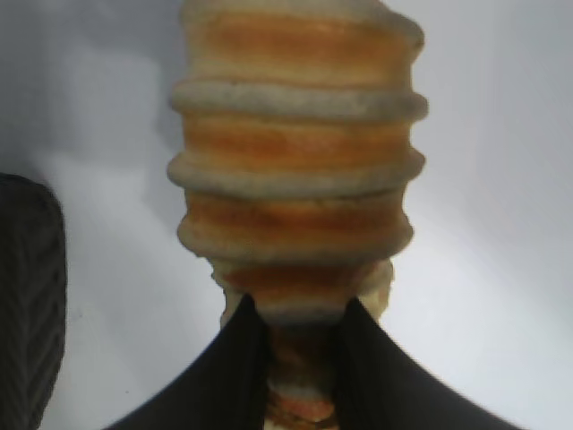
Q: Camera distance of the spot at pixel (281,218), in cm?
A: Approx. 9.3 cm.
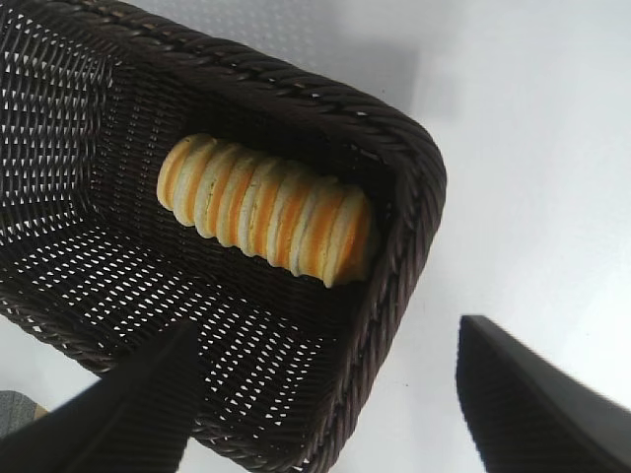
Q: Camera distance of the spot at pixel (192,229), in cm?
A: Approx. 33.4 cm.
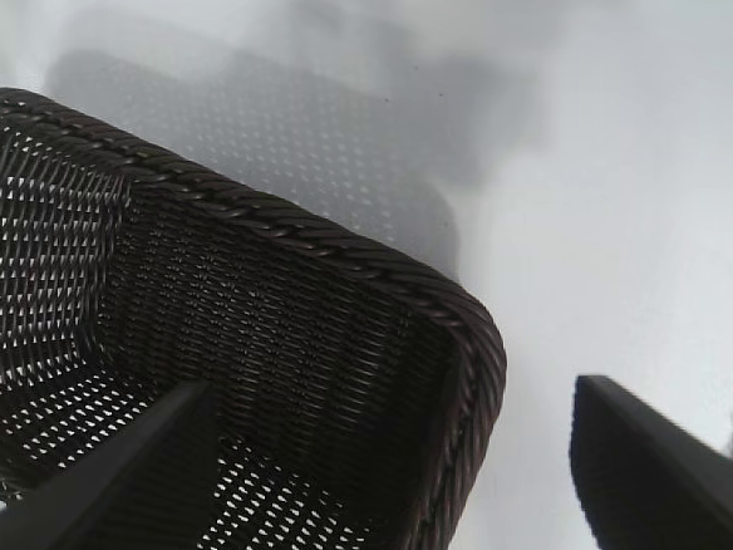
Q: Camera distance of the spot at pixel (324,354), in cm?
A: Approx. 33.4 cm.
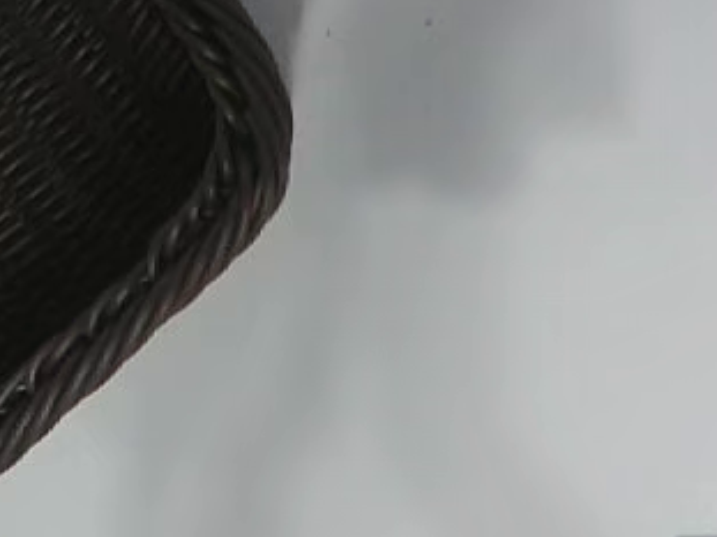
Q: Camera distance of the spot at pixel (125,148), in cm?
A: Approx. 34.0 cm.
